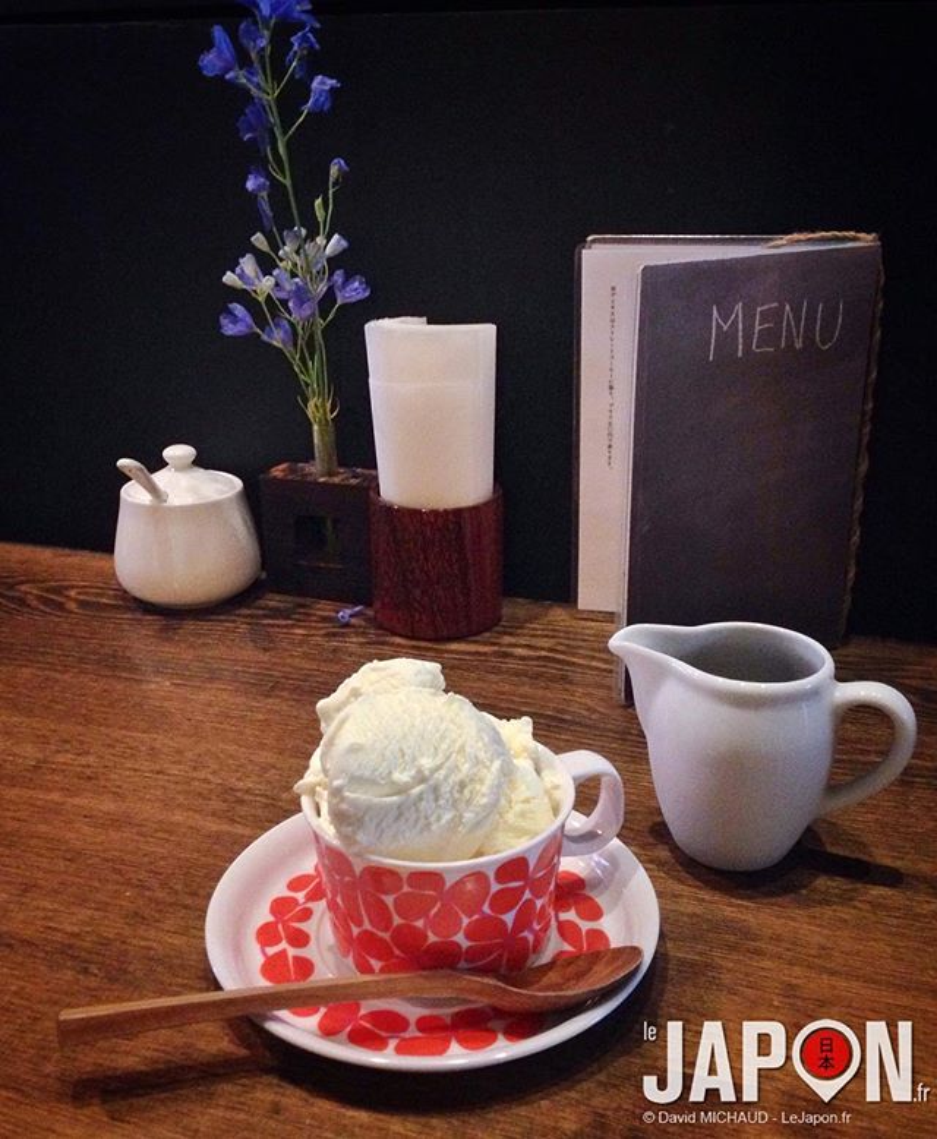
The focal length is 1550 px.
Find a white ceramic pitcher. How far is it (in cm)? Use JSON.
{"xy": [747, 735], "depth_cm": 52.4}
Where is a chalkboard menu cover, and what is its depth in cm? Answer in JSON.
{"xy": [723, 426], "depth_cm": 64.5}
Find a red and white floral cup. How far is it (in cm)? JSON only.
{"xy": [464, 889], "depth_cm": 47.2}
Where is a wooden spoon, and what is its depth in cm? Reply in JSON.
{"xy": [366, 986], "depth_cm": 47.4}
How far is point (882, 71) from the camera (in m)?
0.675
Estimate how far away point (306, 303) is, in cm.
75.3
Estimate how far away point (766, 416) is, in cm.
65.4
